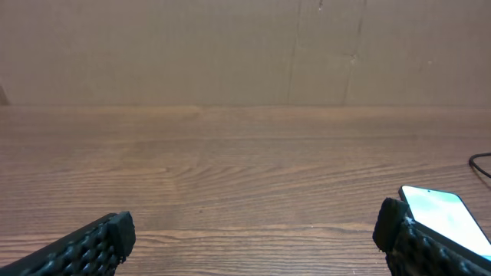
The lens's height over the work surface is 24.9 cm.
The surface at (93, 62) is 10.5 cm above the work surface.
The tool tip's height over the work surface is 17.1 cm.
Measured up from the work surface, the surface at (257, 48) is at 13.6 cm.
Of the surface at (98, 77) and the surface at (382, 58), the surface at (382, 58) is higher.
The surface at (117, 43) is 14.6 cm above the work surface.
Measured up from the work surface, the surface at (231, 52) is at 12.7 cm.
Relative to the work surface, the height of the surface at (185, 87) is 4.7 cm.
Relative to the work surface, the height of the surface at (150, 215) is 0.0 cm.
